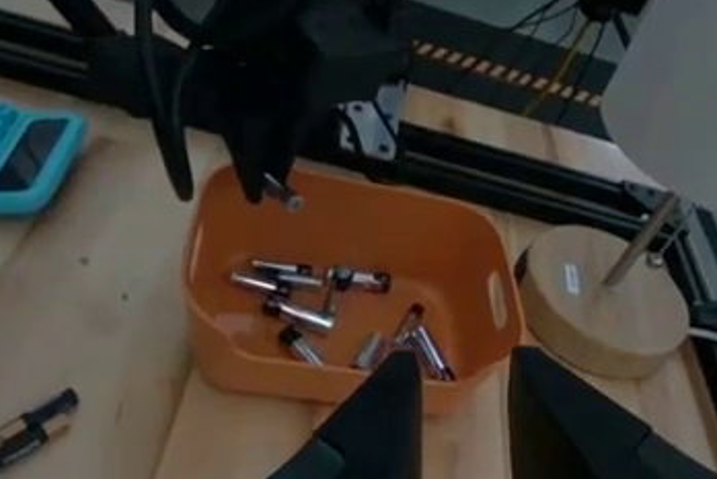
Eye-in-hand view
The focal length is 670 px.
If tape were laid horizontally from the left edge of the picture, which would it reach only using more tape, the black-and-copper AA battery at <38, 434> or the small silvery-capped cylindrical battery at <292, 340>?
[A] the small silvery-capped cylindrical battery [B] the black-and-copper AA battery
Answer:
[A]
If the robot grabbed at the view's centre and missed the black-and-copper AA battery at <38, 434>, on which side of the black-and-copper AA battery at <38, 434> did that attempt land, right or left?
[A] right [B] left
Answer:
[A]
